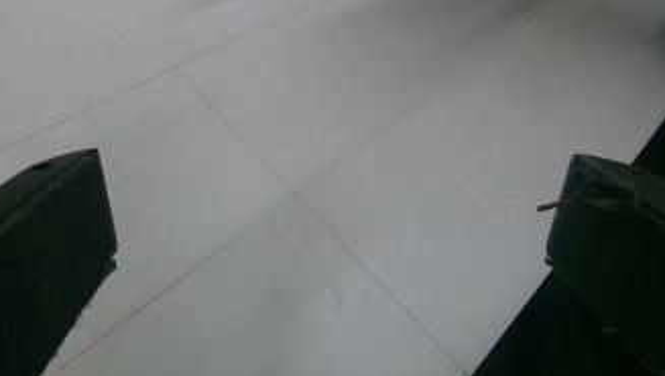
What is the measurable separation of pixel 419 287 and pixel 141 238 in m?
0.122

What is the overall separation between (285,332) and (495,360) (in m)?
0.092

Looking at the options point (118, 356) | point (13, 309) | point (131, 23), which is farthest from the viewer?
point (131, 23)

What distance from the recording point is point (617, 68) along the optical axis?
1.059 feet

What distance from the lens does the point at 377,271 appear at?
0.196 meters

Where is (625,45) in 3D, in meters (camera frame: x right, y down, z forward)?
(0.212, -0.103, 0.339)

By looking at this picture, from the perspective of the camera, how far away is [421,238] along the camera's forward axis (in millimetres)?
211

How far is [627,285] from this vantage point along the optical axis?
74 millimetres

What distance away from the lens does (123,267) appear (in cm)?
16.8

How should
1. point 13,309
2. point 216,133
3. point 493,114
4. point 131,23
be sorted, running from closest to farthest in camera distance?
point 13,309, point 216,133, point 131,23, point 493,114

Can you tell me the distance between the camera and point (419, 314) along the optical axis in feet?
0.630

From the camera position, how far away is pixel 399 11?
0.292 m

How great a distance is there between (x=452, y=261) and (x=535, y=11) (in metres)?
0.222

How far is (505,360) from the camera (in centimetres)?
19.2

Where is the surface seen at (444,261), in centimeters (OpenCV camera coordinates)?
(5.2, 3.4, 20.9)

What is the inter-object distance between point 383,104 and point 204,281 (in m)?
0.137

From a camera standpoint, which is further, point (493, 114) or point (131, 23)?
point (493, 114)

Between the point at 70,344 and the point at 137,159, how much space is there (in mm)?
82

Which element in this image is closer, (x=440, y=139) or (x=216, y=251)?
(x=216, y=251)

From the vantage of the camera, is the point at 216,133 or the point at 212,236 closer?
the point at 212,236

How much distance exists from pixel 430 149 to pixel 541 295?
0.090 m

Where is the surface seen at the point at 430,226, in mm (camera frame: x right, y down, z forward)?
(47, 19, 216)

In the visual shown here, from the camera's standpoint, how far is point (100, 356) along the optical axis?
150mm
